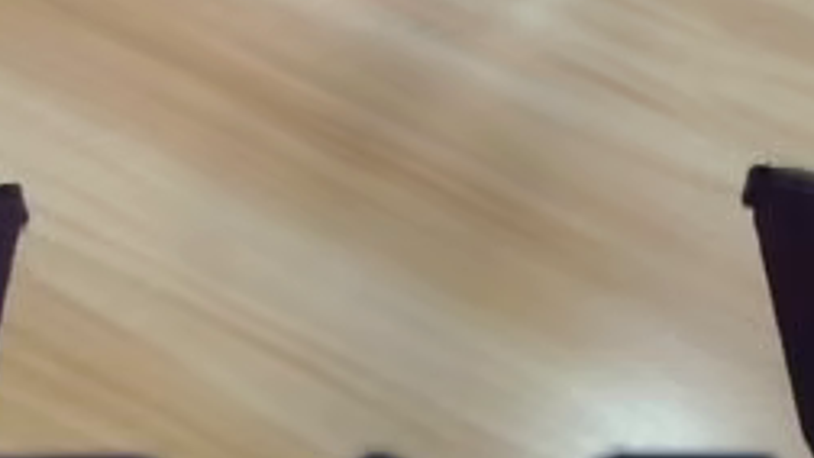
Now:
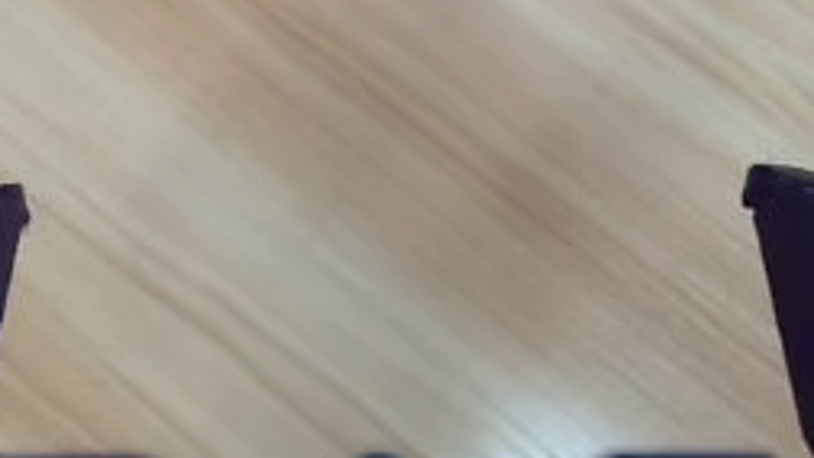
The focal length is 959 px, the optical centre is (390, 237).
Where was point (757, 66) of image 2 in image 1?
[681, 89]
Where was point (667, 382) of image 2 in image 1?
[657, 342]
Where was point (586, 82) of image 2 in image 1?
[553, 127]
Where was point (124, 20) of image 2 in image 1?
[201, 151]
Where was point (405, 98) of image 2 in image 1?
[420, 167]
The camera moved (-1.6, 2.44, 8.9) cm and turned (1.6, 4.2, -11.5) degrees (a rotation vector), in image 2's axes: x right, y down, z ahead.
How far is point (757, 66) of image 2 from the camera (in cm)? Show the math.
Same point in image 1: (681, 89)
Lens distortion: small
Corrected for the turn = (681, 89) rotated by (-1.6, -4.2, 11.5) degrees = (626, 171)
Parallax in x = 626 − 757 = -131 px
Pixels from centre = 626 − 390 = 236 px
Depth = (focal length × move right − pixels from centre × move ahead) ÷ parallax = (959 × (-1.6) − 236 × 8.9) ÷ (-131) = (-1534.4 − 2100.4) ÷ (-131) = -3634.8 ÷ (-131) = 27.7 cm
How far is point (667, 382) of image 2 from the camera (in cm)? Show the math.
Same point in image 1: (657, 342)
Lens distortion: small
Corrected for the turn = (657, 342) rotated by (-1.6, -4.2, 11.5) degrees = (556, 411)
Parallax in x = 556 − 667 = -111 px
Pixels from centre = 556 − 390 = 166 px
Depth = (focal length × move right − pixels from centre × move ahead) ÷ parallax = (959 × (-1.6) − 166 × 8.9) ÷ (-111) = (-1534.4 − 1477.4) ÷ (-111) = -3011.8 ÷ (-111) = 27.1 cm
